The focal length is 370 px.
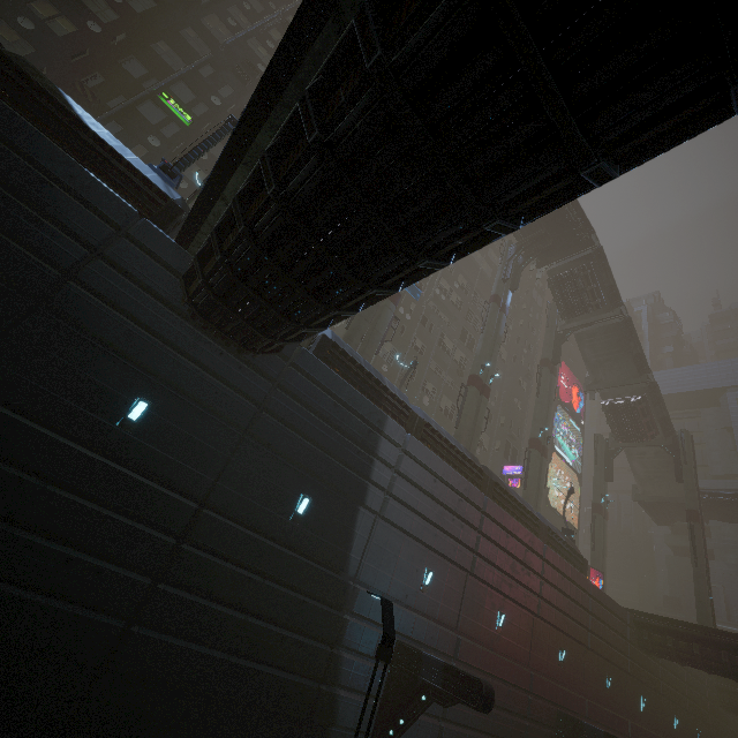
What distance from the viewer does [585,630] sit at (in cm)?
2164

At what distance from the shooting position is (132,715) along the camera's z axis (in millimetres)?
8391

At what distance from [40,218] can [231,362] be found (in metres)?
5.68

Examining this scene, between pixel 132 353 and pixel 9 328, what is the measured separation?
2.47m

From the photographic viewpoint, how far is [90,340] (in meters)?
9.38

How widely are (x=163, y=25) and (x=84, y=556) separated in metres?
32.5

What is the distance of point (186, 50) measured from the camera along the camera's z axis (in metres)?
25.7

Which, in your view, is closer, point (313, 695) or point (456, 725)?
point (313, 695)

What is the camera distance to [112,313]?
9.62 meters

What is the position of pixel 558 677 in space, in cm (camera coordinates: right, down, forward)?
(990, 1609, 1925)

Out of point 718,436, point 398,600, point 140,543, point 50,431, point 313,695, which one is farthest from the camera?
point 718,436

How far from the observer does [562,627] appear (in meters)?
20.0

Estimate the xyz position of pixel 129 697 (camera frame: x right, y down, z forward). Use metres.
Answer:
(-5.47, 7.50, 8.44)

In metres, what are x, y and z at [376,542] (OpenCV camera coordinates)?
(0.28, 6.44, 13.69)

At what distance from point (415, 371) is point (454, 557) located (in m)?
19.7

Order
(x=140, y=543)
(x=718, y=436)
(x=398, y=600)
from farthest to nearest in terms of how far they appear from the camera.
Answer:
(x=718, y=436)
(x=398, y=600)
(x=140, y=543)

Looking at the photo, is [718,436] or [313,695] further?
[718,436]

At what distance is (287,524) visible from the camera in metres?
11.7

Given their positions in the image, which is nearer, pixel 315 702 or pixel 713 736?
pixel 315 702

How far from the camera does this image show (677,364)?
77.6 m

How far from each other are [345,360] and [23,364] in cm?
957

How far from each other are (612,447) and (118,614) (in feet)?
148

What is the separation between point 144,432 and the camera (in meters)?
9.70
